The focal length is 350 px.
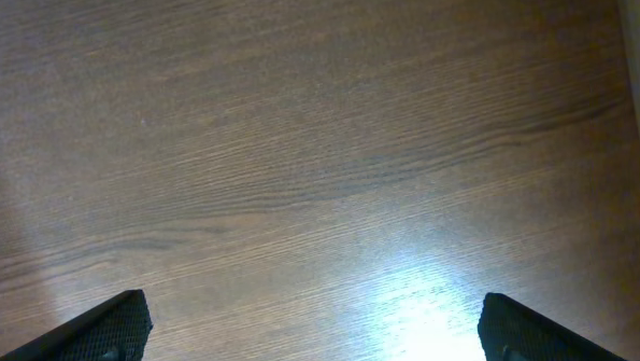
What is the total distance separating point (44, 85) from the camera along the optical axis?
0.908 ft

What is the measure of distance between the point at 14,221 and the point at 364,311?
1.028 feet

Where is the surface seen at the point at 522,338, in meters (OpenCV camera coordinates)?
(0.045, 0.035, 0.077)

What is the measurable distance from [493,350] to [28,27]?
1.215ft

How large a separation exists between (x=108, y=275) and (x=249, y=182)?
14.9 centimetres

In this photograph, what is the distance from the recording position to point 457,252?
32.0cm

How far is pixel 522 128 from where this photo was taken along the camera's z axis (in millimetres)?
312

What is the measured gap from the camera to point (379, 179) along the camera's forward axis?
306 millimetres

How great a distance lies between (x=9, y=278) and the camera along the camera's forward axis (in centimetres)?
29.2

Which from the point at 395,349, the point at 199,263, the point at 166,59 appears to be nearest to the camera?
the point at 166,59

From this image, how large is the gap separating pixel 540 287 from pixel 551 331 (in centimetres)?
31.4

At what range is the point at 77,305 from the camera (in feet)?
0.981

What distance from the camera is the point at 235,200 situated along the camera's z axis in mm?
299

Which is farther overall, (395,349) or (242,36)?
(395,349)

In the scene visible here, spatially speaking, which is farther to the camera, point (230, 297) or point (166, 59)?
point (230, 297)

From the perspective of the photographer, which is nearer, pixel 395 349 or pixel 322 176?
pixel 322 176

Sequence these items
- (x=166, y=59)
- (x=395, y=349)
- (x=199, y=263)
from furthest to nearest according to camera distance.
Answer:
(x=395, y=349), (x=199, y=263), (x=166, y=59)

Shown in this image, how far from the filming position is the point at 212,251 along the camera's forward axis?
0.992ft

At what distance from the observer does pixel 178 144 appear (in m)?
0.290

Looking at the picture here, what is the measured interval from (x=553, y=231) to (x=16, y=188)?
1.558 ft

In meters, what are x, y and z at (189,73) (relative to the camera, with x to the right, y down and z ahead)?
(-0.107, -0.088, 0.284)

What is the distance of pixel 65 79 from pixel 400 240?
314 mm

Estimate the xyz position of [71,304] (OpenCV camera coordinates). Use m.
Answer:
(-0.219, 0.109, 0.299)
